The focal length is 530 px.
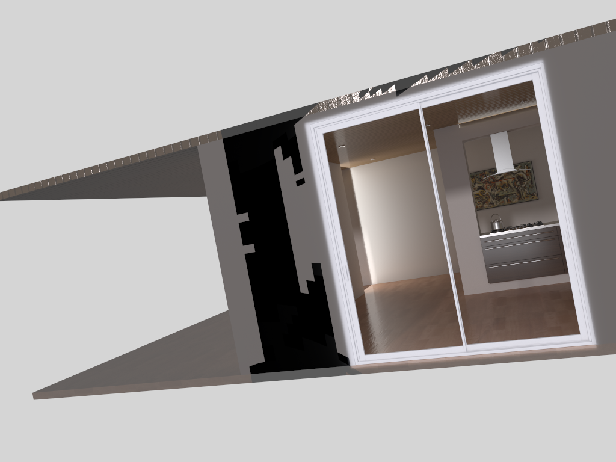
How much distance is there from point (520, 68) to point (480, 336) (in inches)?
111

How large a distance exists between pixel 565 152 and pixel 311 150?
8.01 ft

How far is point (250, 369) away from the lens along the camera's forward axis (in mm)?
6123

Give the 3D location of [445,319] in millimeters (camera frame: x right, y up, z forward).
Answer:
(1824, -1169, 7078)

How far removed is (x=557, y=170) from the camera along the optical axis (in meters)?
4.86

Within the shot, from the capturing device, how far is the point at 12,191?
7.25 m

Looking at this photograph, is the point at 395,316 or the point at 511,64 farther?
the point at 395,316

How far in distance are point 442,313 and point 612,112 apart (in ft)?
12.0

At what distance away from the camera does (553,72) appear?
4794 millimetres

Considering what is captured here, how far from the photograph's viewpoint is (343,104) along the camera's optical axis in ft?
18.1

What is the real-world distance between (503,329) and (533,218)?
5573 mm

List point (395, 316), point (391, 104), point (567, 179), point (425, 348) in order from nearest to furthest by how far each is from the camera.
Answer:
point (567, 179) → point (391, 104) → point (425, 348) → point (395, 316)

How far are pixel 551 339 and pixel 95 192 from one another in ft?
22.2

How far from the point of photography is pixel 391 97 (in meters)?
5.33

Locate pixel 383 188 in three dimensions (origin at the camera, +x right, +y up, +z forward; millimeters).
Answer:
(1683, 945, 11891)

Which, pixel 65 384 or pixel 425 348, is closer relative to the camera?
pixel 425 348

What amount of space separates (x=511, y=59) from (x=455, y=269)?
7.10 metres

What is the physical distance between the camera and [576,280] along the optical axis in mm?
4896

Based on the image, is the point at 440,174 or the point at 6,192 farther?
the point at 440,174

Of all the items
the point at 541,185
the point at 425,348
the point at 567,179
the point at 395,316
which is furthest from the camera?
the point at 541,185

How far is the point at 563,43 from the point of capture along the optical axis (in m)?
4.75

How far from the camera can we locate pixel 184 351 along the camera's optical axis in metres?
8.30

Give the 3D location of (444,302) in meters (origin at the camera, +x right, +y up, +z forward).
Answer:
(2.13, -1.11, 8.29)
